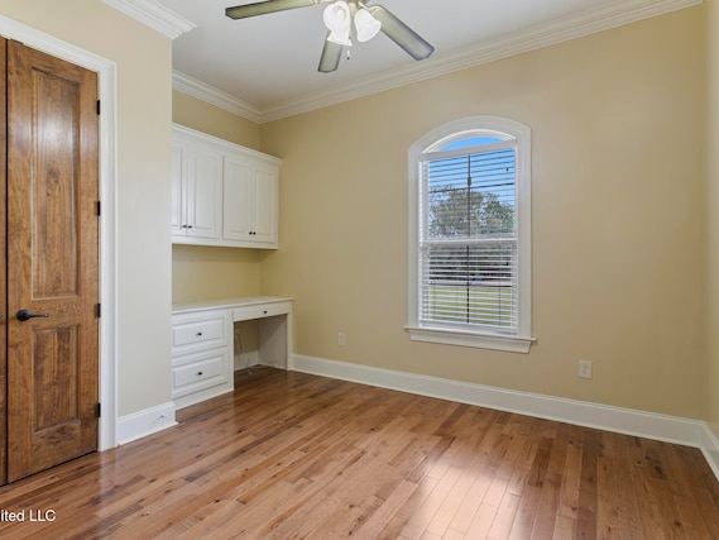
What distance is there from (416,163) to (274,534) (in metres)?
3.05

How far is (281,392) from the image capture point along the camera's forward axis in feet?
12.1

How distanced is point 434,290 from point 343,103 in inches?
84.3

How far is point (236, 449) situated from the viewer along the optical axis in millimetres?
2552

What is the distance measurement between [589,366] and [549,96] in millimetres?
2065

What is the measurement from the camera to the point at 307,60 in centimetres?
355

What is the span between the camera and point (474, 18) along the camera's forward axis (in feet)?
9.74

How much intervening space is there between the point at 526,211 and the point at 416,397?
6.02ft

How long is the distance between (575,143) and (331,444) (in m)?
2.79

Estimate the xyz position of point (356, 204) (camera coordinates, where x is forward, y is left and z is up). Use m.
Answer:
(4.07, 0.03, 0.67)

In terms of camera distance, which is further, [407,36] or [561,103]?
[561,103]

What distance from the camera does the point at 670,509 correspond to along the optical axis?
6.59 ft

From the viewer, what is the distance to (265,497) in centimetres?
204

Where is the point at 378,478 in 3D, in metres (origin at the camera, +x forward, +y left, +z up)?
(2.26, -0.10, -1.17)

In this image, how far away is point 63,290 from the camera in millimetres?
2324

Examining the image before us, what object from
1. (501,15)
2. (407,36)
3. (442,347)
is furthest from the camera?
(442,347)

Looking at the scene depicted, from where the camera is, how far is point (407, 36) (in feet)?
8.05

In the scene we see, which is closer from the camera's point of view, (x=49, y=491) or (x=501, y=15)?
(x=49, y=491)

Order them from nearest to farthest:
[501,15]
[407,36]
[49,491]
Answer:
1. [49,491]
2. [407,36]
3. [501,15]

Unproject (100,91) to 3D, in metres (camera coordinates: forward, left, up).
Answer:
(2.47, 1.62, 1.12)

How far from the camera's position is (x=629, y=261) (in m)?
2.88

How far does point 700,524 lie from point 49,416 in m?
3.39

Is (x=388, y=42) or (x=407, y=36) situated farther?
(x=388, y=42)
